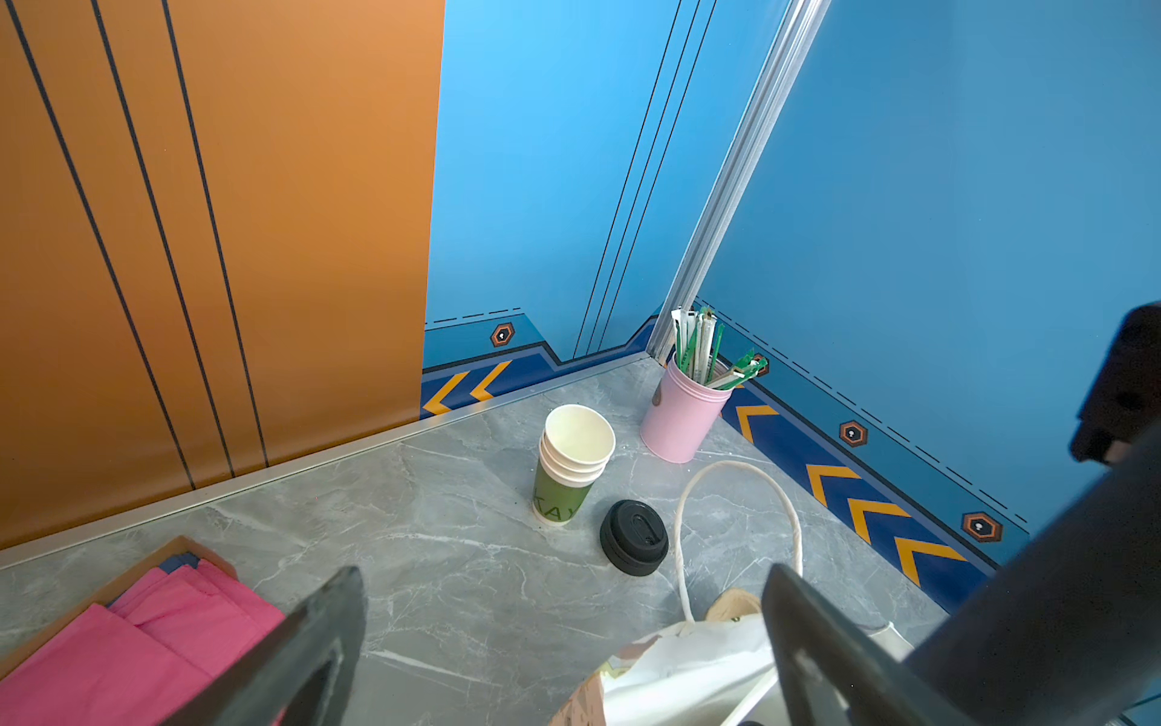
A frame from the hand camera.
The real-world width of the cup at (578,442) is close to 7.5 centimetres.
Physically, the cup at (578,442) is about 15.3 centimetres in length.
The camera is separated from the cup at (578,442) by 49.5 centimetres.
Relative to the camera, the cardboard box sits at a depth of 37.8 centimetres.
